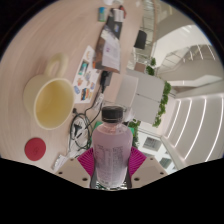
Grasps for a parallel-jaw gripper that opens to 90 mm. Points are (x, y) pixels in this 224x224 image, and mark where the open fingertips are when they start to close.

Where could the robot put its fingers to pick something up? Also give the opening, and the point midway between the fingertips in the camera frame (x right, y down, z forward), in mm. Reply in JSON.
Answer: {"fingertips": [[71, 132], [82, 123]], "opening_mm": 70, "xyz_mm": [-148, 68, 341]}

